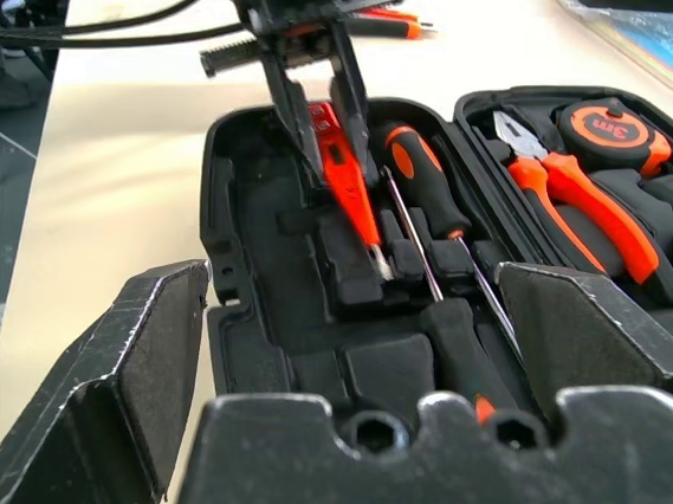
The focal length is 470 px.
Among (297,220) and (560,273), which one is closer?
(560,273)

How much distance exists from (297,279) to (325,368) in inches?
1.98

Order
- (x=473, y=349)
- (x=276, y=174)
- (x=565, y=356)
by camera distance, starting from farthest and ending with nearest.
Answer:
(x=276, y=174) → (x=473, y=349) → (x=565, y=356)

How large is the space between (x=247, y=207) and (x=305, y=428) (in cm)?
20.8

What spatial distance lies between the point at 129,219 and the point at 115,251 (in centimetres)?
2.3

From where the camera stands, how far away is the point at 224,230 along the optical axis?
0.206m

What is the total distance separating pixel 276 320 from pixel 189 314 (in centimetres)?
11.4

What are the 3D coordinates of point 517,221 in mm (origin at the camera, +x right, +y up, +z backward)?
(89, 15, -232)

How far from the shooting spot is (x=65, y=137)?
11.36 inches

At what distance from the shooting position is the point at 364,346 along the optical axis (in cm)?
18.5

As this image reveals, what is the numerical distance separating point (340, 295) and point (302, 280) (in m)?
0.024

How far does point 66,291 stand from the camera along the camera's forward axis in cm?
21.7

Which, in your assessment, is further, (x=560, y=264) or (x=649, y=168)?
(x=649, y=168)

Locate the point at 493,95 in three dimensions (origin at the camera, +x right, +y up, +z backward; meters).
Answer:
(0.102, 0.102, -0.308)

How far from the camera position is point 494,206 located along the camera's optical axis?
0.773 feet

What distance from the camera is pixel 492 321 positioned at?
203mm

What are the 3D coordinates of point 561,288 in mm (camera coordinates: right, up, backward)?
(38, -6, -79)

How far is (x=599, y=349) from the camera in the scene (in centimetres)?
6.9

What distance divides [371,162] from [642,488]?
0.237m

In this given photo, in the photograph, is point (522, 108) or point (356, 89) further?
point (522, 108)

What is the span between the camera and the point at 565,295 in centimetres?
7.8

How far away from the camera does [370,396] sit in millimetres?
172

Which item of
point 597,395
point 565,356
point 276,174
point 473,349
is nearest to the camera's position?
point 597,395
